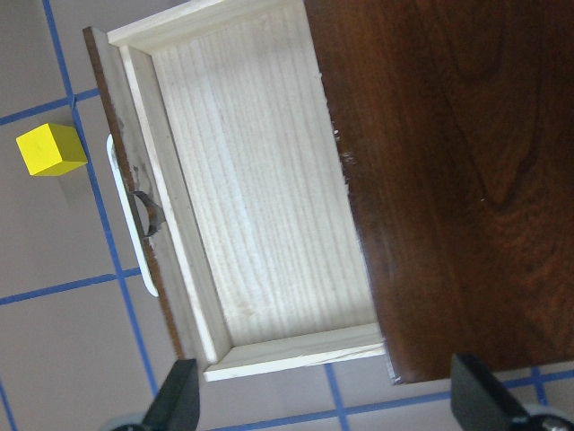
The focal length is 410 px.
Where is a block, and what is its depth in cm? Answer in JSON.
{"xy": [50, 148], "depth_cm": 51.1}
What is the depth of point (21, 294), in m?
0.585
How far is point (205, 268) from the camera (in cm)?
46.2
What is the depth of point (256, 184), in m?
0.445
